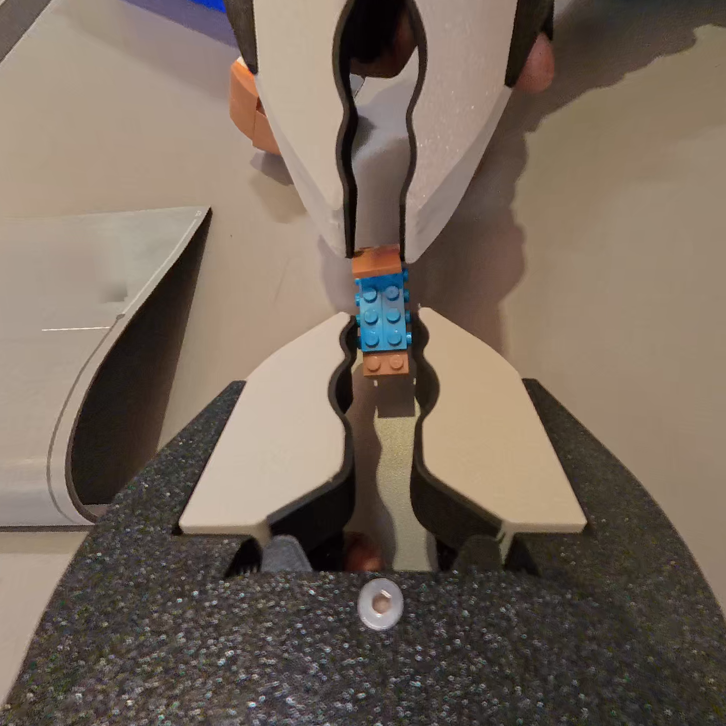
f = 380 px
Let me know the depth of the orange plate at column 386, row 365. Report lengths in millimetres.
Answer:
about 132 mm
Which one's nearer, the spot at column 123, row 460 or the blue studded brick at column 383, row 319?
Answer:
the blue studded brick at column 383, row 319
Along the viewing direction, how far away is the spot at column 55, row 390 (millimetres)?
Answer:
about 139 mm
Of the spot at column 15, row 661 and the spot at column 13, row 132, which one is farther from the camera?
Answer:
the spot at column 13, row 132
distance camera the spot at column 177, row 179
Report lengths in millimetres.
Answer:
about 227 mm
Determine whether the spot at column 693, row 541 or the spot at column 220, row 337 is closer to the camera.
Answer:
the spot at column 693, row 541
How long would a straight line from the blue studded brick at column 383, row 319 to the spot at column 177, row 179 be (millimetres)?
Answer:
about 178 mm
